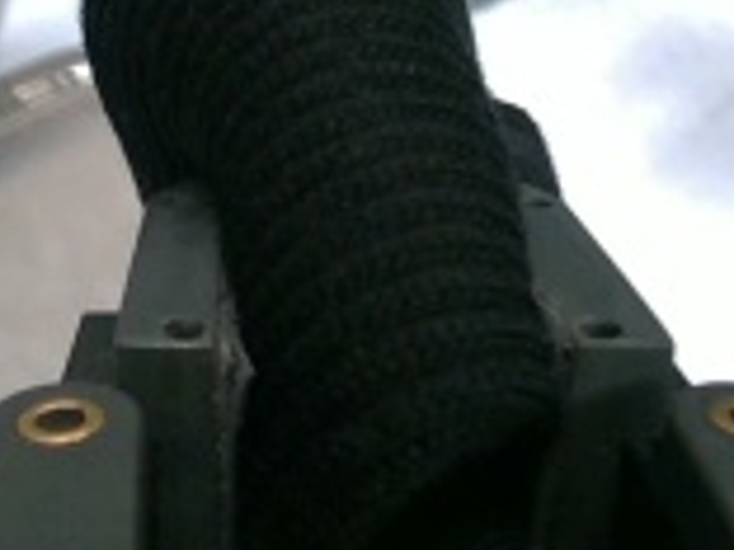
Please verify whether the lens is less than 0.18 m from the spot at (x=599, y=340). Yep.
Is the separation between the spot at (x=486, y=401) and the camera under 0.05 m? Nope.
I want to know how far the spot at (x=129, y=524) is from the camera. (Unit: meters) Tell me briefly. 0.060 m or so.
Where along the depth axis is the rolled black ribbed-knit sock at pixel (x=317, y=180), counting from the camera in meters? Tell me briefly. 0.085 m.
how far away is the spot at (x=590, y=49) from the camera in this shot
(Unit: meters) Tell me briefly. I'd say 0.310 m.
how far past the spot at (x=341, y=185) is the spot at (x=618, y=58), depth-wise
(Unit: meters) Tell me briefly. 0.228 m.
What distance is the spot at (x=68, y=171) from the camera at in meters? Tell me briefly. It's roughly 0.213 m from the lens.
